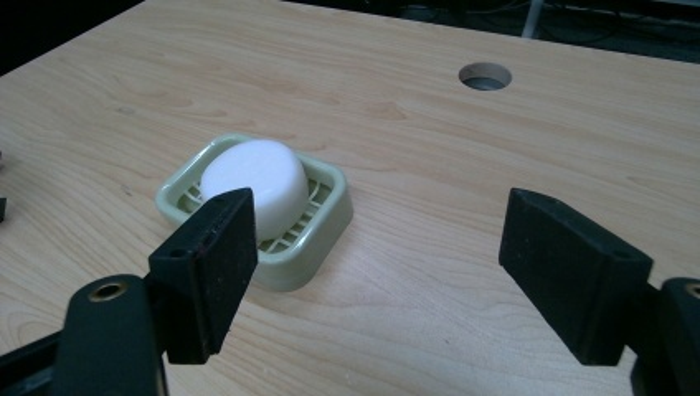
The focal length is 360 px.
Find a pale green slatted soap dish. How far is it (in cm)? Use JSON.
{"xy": [293, 254], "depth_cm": 20.6}
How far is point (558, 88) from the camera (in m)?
0.325
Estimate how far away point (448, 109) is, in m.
0.322
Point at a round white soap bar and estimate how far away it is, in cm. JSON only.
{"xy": [258, 165], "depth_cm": 22.4}
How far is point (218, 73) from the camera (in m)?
0.404
